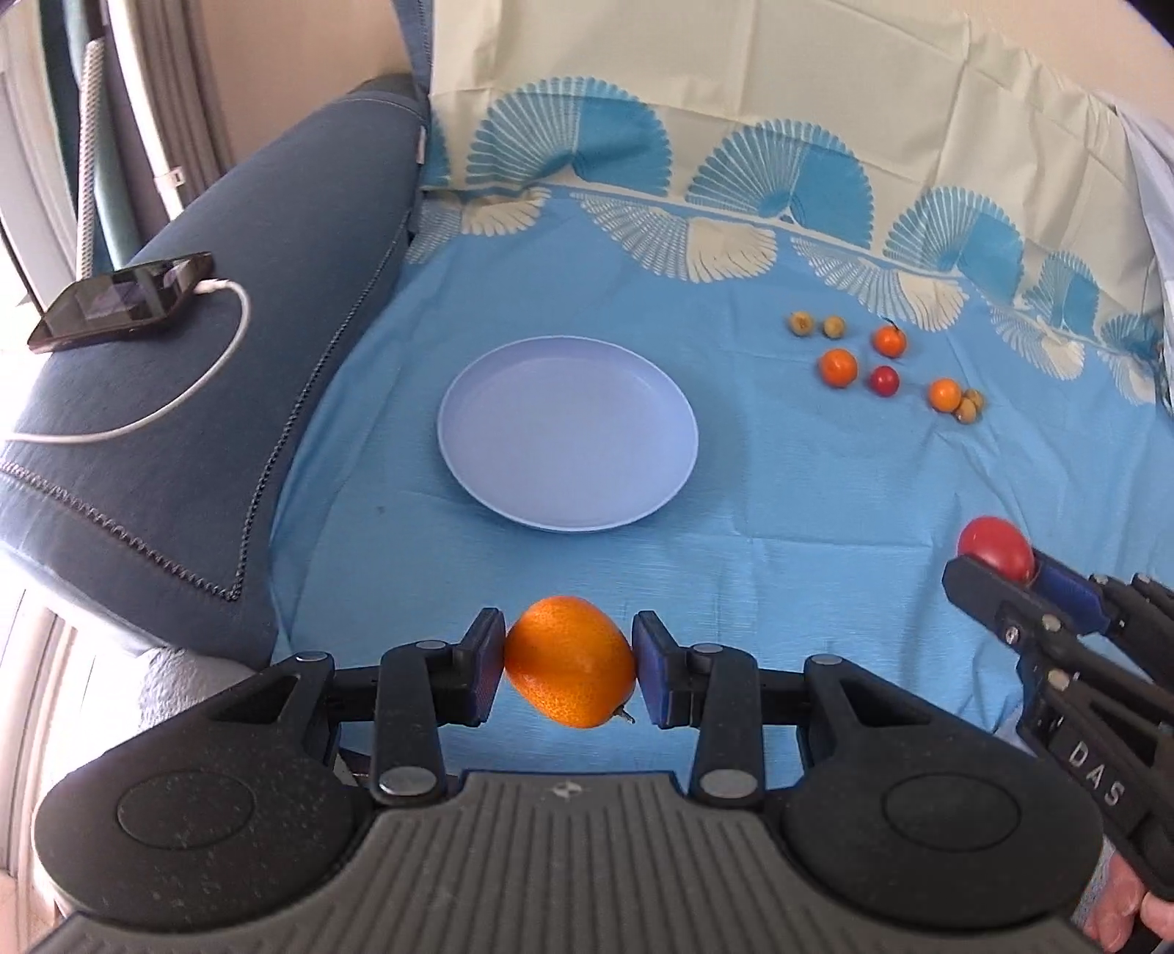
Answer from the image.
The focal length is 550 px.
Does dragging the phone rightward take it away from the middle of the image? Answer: no
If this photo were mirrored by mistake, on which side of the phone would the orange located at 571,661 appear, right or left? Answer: left
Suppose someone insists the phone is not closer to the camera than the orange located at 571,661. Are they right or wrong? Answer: right
